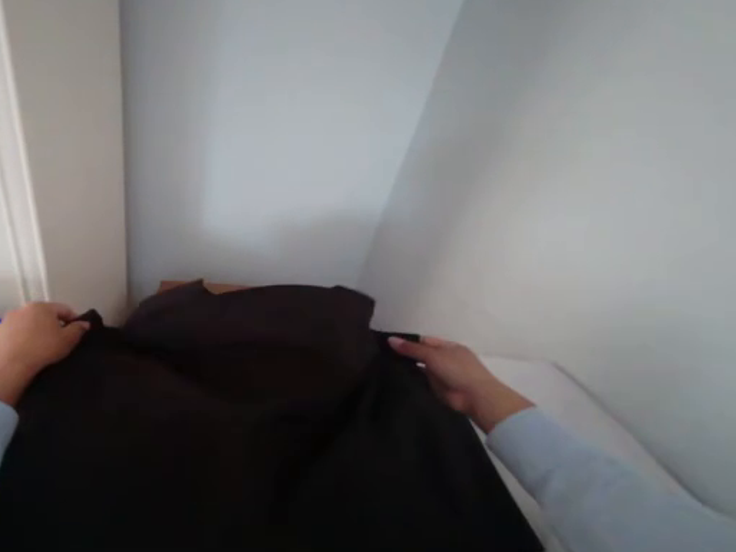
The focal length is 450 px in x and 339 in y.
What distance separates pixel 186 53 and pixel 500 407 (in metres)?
1.21

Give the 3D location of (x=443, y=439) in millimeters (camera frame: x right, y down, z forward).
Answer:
(62, 193, 428)

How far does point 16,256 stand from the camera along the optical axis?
1.938ft

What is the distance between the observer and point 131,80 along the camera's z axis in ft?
3.36

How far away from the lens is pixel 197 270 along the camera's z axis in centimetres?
130.3

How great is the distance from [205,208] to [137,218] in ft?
0.68

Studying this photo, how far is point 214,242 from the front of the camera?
1293 mm

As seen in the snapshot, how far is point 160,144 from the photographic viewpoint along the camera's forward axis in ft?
3.68

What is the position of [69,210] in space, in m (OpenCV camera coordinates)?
(-0.777, -0.237, 1.025)

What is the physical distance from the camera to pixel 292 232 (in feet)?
4.45

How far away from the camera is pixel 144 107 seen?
106.8 centimetres

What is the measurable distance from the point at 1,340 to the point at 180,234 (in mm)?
1005

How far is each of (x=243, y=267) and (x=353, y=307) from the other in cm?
97.5

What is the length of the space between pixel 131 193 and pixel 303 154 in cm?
50.9

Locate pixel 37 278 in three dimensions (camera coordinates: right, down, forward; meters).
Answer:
(-0.537, 0.005, 0.622)

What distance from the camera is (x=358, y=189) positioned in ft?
4.48

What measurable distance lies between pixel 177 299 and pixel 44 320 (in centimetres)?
12.5

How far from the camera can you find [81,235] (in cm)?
106.6
